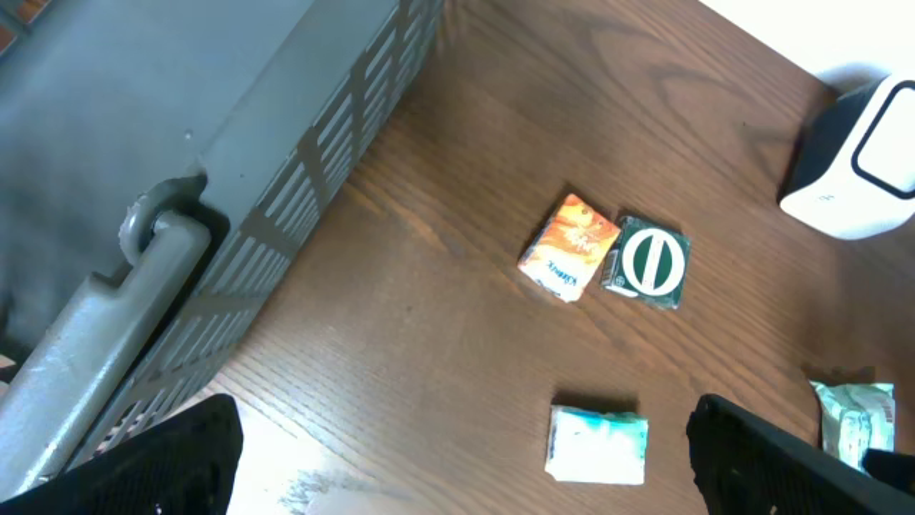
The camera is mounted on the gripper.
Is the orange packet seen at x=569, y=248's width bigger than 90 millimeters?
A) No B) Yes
A)
